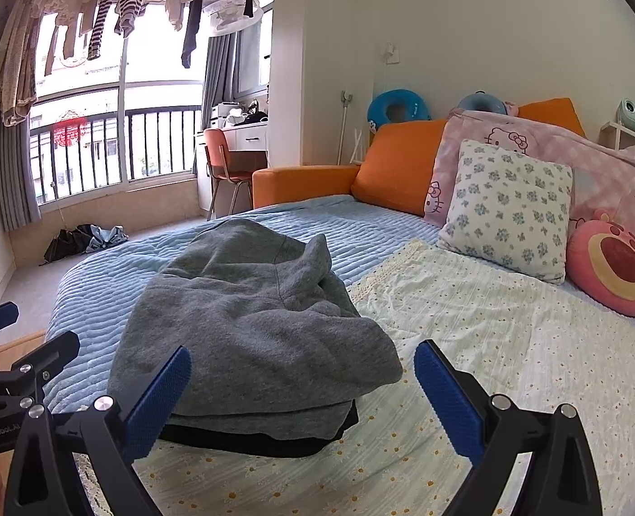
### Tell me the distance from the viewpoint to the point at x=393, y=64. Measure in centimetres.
120.0 centimetres

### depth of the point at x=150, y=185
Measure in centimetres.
210.6 centimetres

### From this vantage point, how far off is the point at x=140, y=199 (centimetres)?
203.3 centimetres

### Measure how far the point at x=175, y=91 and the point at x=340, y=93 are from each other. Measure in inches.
67.0 inches

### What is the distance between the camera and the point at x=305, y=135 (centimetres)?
125.1 centimetres

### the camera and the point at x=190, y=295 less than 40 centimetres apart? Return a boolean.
True

